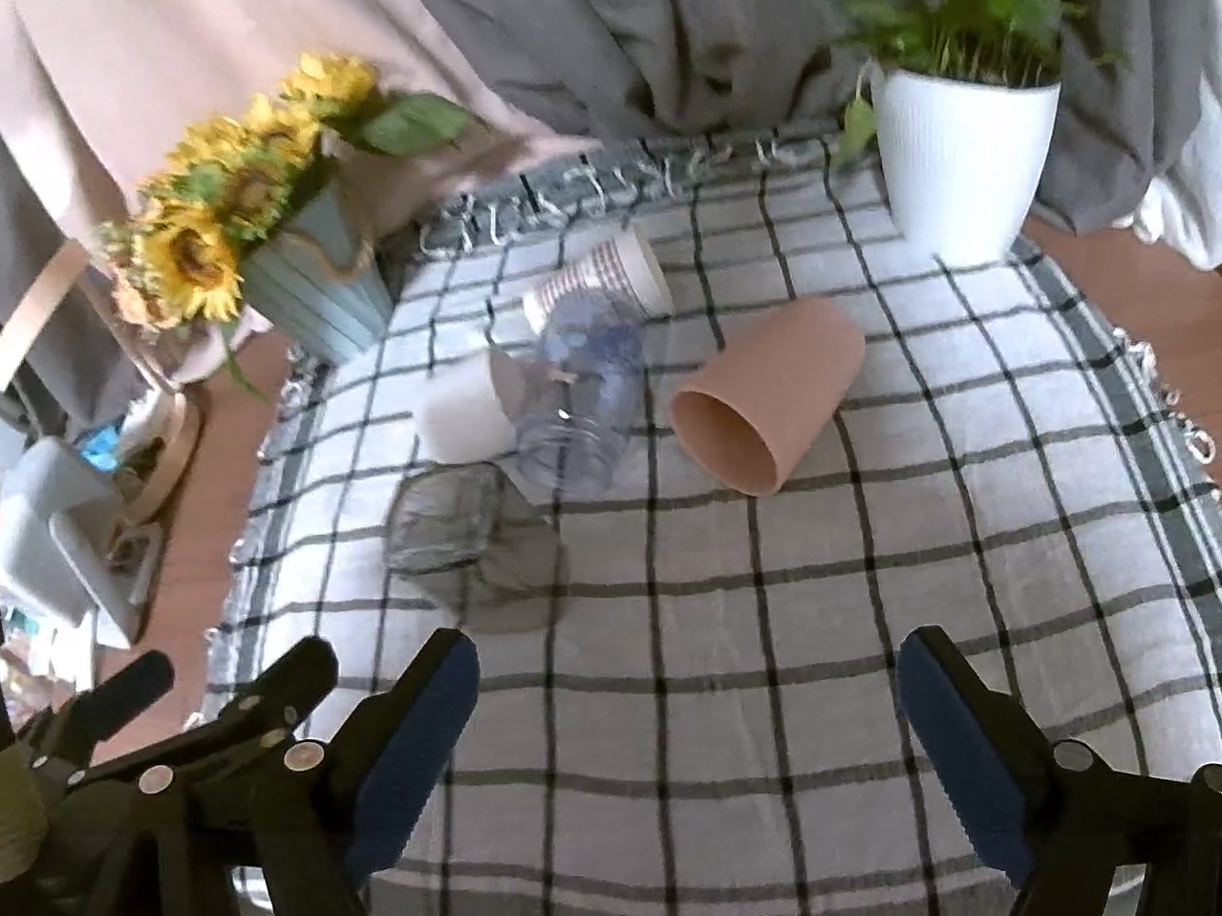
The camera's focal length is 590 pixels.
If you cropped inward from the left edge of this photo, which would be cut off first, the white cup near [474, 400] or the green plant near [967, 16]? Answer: the white cup
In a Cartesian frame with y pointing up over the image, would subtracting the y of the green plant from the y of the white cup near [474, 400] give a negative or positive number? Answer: negative
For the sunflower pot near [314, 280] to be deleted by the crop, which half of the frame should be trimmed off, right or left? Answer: left
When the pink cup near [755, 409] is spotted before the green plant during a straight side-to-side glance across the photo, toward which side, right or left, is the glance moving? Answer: right
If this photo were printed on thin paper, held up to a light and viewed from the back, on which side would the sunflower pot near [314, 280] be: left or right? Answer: right
